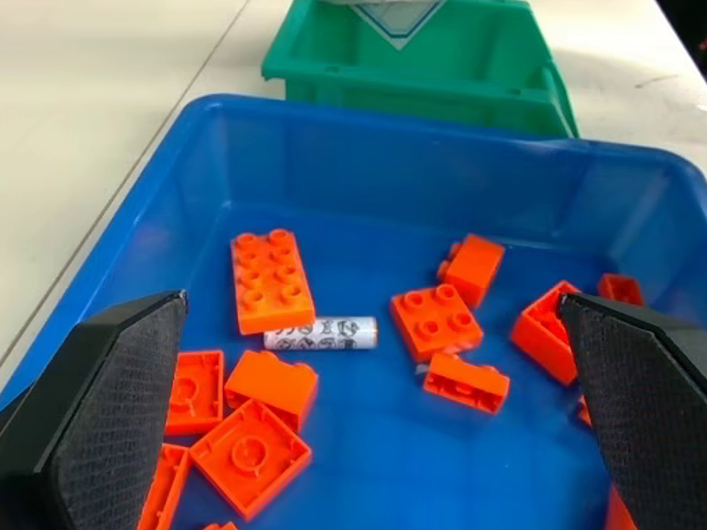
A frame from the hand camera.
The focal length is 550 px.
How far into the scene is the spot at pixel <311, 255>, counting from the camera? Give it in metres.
Approximately 0.273 m.

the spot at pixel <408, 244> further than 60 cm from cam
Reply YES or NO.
NO.

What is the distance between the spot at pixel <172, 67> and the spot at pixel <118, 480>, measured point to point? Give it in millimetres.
Approximately 402 mm.

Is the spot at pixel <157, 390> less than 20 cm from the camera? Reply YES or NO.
YES.

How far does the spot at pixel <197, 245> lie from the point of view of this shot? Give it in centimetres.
Approximately 25.9 cm.

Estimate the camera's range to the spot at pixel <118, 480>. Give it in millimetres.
Approximately 68 mm.

